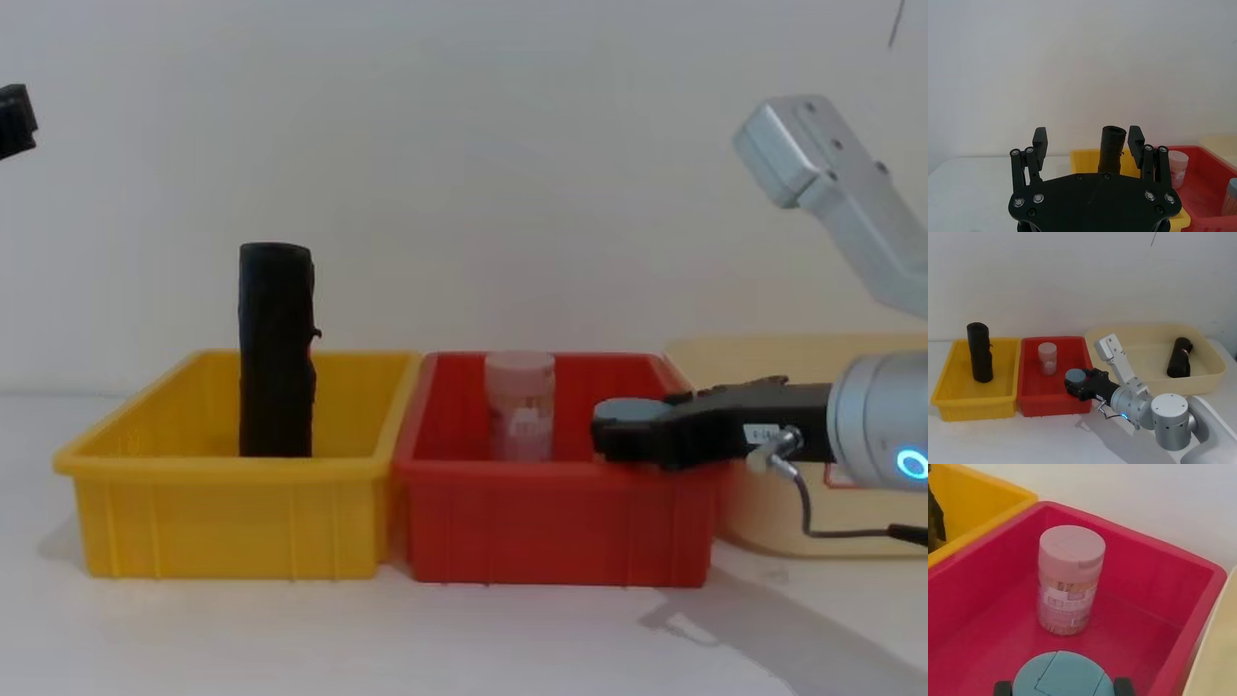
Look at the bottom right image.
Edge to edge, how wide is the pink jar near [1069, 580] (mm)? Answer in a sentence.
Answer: Width-wise, the pink jar near [1069, 580] comes in at 46 millimeters.
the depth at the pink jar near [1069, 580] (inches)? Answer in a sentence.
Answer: The pink jar near [1069, 580] lies at roughly 10.0 inches from the camera.
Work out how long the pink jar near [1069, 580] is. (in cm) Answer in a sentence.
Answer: Tip to tip, the pink jar near [1069, 580] measures about 8.9 centimeters.
